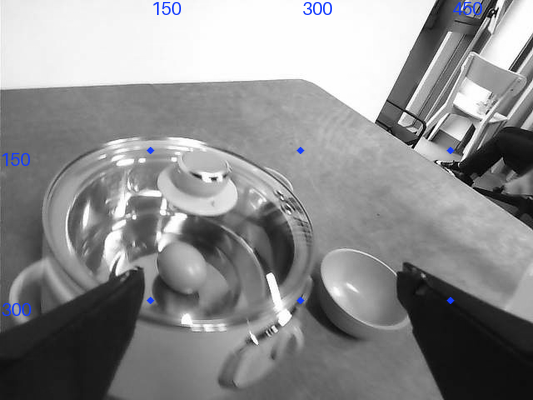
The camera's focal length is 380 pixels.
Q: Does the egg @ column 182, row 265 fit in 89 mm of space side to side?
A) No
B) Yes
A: B
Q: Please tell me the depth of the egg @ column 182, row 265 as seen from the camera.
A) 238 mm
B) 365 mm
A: B
